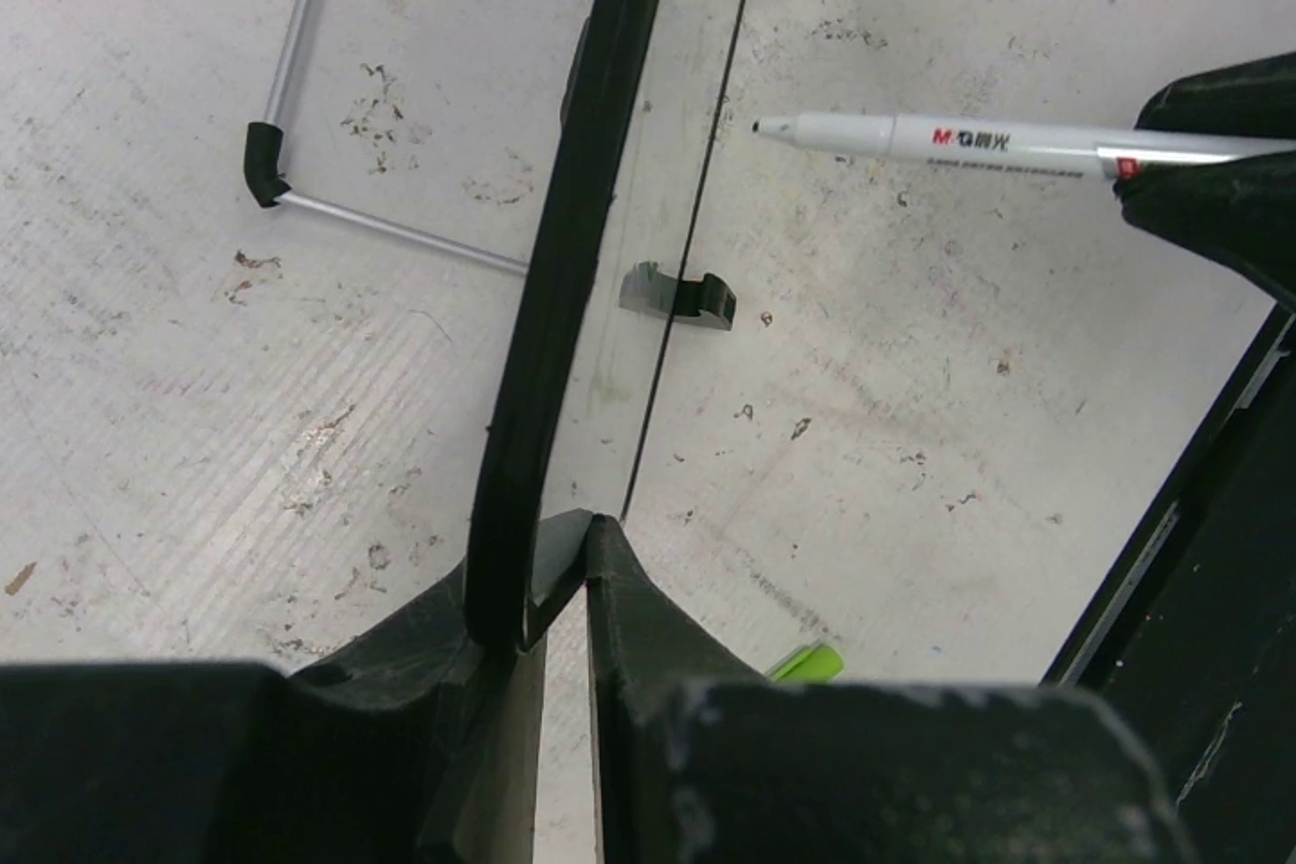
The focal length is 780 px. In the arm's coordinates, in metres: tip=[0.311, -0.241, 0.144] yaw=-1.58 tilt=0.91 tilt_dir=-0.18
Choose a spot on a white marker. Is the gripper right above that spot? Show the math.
White marker: at (1014, 148)
Spot straight below the gripper: (561, 530)
Gap right in the picture ~ 0.091 m
Gap up in the picture ~ 0.078 m
Picture right, in the arm's axes = (cos(yaw), sin(yaw)) = (cos(-1.58), sin(-1.58)) = (-0.009, -1.000)
Picture up, in the arm's axes = (-sin(yaw), cos(yaw)) = (1.000, -0.009)
Move = gap right * picture right + gap up * picture up = 0.091 * (-0.009, -1.000) + 0.078 * (1.000, -0.009) = (0.077, -0.092) m
New position = tip + move = (0.311, -0.241) + (0.077, -0.092) = (0.388, -0.333) m
Length of the move = sqrt(0.077**2 + (-0.092)**2) = 0.120 m
Lined up (within 0.02 m)? 0.120 >= 0.02, so no
